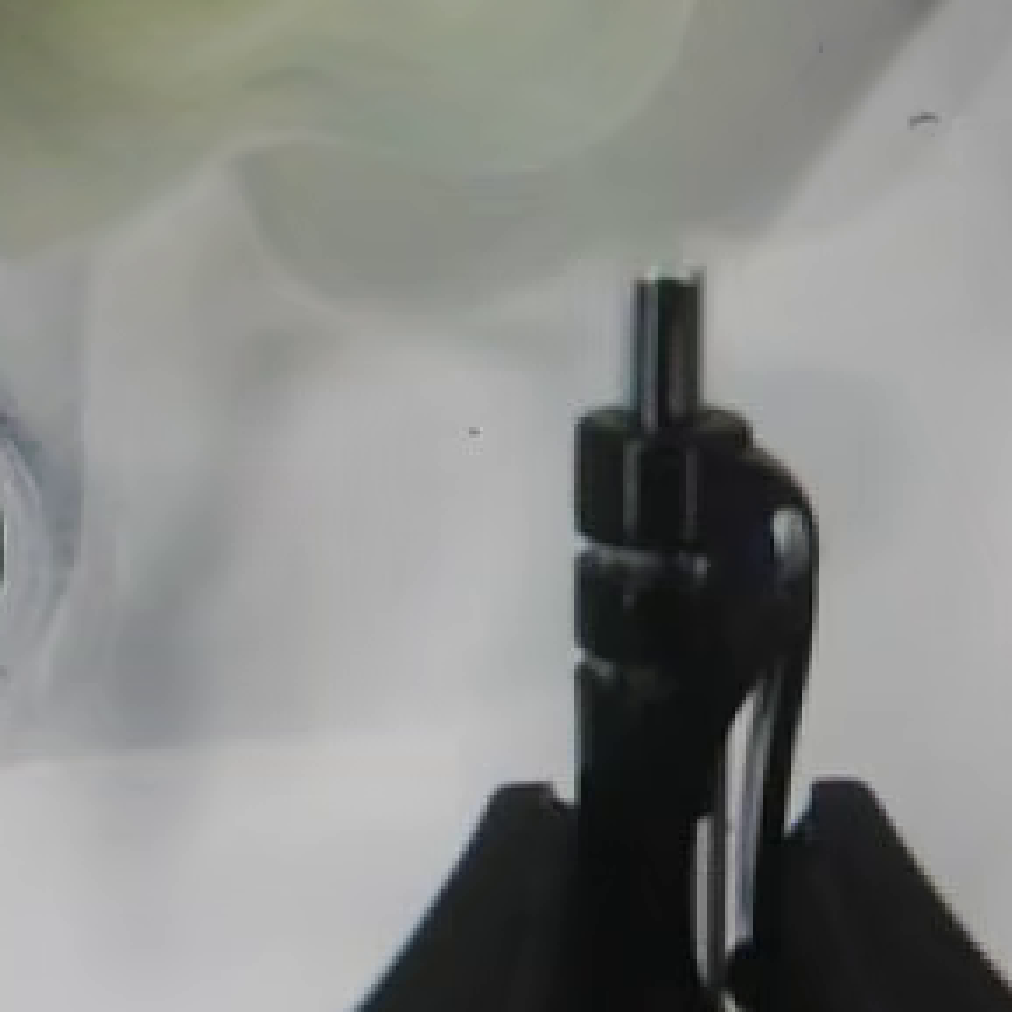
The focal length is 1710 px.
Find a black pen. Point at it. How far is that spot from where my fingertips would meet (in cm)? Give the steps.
Where the fingertips would meet: at (669, 831), depth ≈ 12.1 cm
Black pen: at (674, 649), depth ≈ 10.6 cm
Ahead = object depth − fingertip depth = 10.6 − 12.1 = -1.5 cm
Right of the fingertips ≈ 0.0 cm
Down from the fingertips ≈ -1.4 cm
Straight-line distance = √(ahead² + right² + down²) = √((-1.5)² + 0.0² + (-1.4)²) = 2.1 cm
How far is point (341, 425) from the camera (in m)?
0.265
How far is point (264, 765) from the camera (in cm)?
25.8
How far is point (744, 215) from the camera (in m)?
0.270
